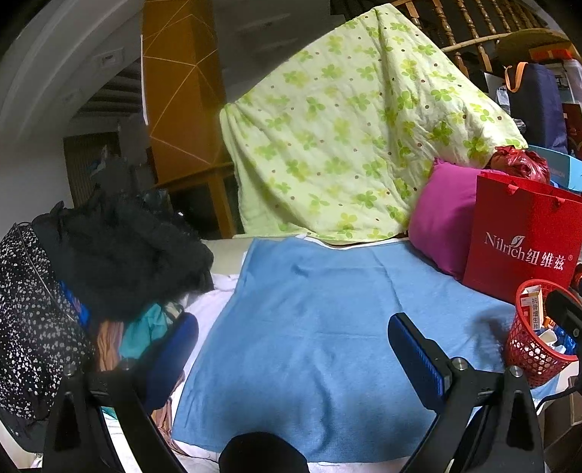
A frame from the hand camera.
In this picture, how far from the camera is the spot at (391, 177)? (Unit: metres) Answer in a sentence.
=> Measured from the camera, the spot at (391, 177) is 1.090 m away.
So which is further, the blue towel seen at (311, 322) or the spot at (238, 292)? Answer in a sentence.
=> Of the blue towel seen at (311, 322) and the spot at (238, 292), the camera is farther from the spot at (238, 292).
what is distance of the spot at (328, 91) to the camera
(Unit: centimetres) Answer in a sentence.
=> In this image, the depth of the spot at (328, 91) is roughly 105.7 cm.
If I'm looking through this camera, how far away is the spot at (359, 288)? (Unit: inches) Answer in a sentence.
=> The distance between the lens and the spot at (359, 288) is 26.2 in.
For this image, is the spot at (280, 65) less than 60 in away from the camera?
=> yes
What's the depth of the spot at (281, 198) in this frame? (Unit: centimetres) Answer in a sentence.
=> Seen from the camera, the spot at (281, 198) lies at a depth of 112.5 cm.
